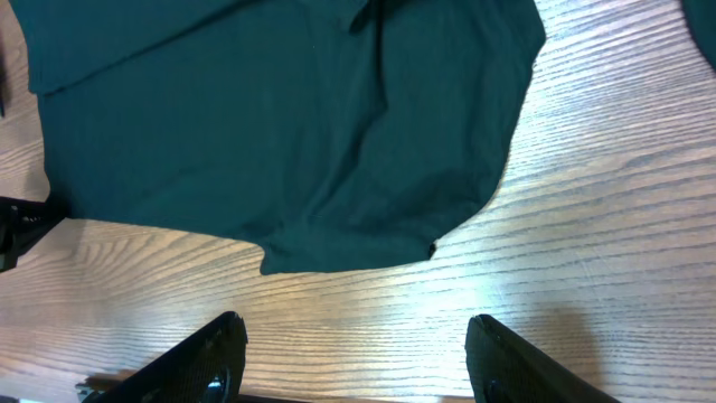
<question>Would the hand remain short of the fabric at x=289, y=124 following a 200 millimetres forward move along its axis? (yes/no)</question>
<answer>yes</answer>
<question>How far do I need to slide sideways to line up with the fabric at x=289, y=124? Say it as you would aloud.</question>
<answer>sixty-two millimetres to the left</answer>
